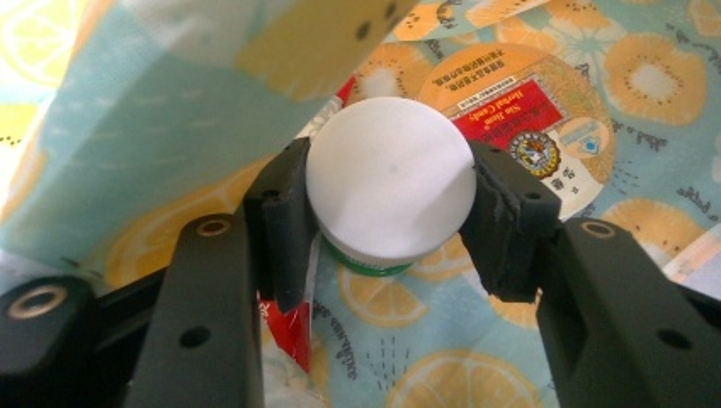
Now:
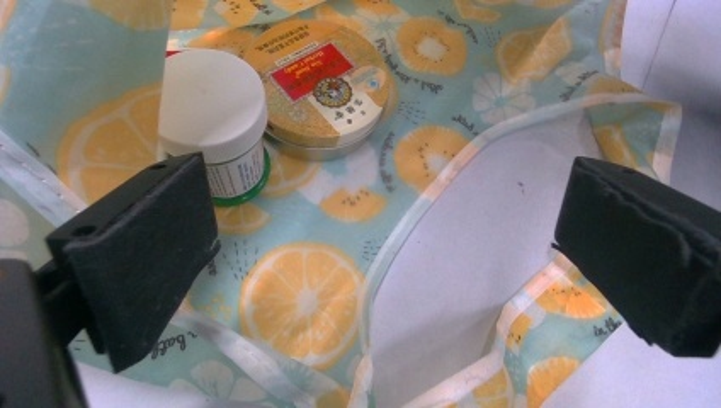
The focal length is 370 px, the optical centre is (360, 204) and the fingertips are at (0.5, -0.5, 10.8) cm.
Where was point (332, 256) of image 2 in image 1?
[507, 377]
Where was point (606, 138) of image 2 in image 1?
out of view
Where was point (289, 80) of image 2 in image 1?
[476, 132]
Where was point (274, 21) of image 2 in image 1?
[452, 36]
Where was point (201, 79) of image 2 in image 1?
[391, 148]
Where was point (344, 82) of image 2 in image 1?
[550, 140]
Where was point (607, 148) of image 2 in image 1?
out of view
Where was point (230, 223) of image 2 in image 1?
[377, 311]
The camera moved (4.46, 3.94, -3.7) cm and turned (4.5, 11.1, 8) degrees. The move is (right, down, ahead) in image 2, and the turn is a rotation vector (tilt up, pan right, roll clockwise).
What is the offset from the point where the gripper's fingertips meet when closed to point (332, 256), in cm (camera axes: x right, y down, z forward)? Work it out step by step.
Same point in image 1: (507, 377)
Lens distortion: small
Corrected for the turn = (507, 377) rotated by (-4.5, -11.1, -8) degrees = (457, 385)
Shift in y = 385 - 256 = 129 px
Pixels from centre = 385 - 204 = 181 px
Depth = (focal length · move down - pixels from centre · move ahead) / shift = (370 · 3.94 - 181 · (-3.7)) / 129 = (1457.8 - (-669.7)) / 129 = 2127.5 / 129 = 16.5 cm
Right of the camera = (x - centre x) · depth / focal length = (332 - 360) · 16.5 / 370 = -1.2 cm
Down from the camera = (y - centre y) · depth / focal length = (256 - 204) · 16.5 / 370 = 2.3 cm
Offset = (right, down, depth) - fingertips = (-1.2, 2.3, 16.5) - (0.5, -0.5, 10.8) = (-1.7, 2.8, 5.7) cm
Is that point where the fingertips would close? no
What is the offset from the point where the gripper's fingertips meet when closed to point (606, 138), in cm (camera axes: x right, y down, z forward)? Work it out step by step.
Same point in image 1: out of view, so can't triangulate
Depth ≈ 20.8 cm
Right of the camera = (x - centre x) · depth / focal length = (606 - 360) · 20.8 / 370 = 13.8 cm
Down from the camera = (y - centre y) · depth / focal length = (138 - 204) · 20.8 / 370 = -3.7 cm
Offset = (right, down, depth) - fingertips = (13.8, -3.7, 20.8) - (0.5, -0.5, 10.8) = (13.3, -3.2, 10.0) cm
Is that point where the fingertips would close? no
